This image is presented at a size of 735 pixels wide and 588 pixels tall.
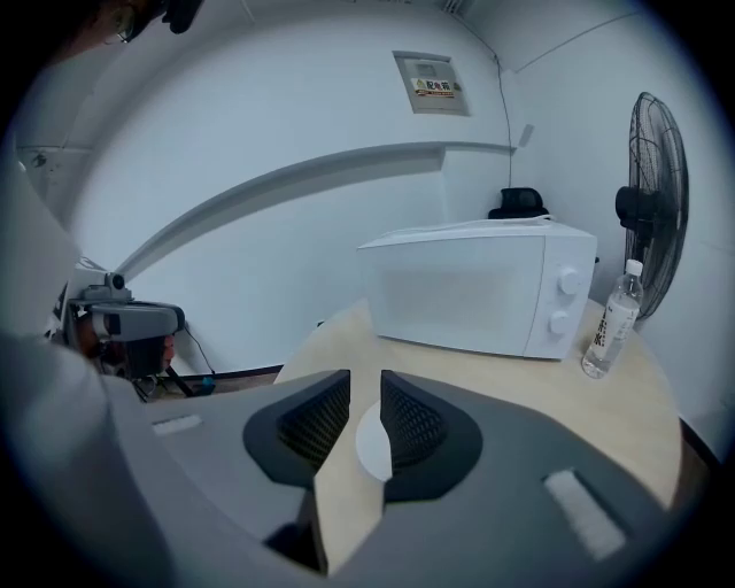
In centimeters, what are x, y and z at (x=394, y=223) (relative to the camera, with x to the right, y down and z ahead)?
(17.6, -43.2, 113.1)

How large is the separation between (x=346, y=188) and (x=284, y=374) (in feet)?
3.500

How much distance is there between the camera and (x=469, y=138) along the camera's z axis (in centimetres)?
83.7

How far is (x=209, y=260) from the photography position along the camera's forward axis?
40.78 inches

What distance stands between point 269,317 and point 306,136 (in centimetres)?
126.6

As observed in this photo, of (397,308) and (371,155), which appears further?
(371,155)

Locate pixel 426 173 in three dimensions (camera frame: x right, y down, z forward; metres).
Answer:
(0.400, -0.779, 1.040)

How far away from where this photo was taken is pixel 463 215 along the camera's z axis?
1.083 metres

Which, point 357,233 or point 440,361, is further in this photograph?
point 357,233

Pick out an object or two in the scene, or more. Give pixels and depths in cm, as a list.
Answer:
- plate (370, 442): 21.7 cm

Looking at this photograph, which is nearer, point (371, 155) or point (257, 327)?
point (371, 155)

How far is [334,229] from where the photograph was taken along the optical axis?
1.099 metres

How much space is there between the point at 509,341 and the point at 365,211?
105.1 centimetres

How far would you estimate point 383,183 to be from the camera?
40.82 inches

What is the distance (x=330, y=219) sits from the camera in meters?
1.076

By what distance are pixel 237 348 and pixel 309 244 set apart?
117.8 centimetres

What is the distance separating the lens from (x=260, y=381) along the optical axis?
1319 mm

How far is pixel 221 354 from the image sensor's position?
1.308 meters
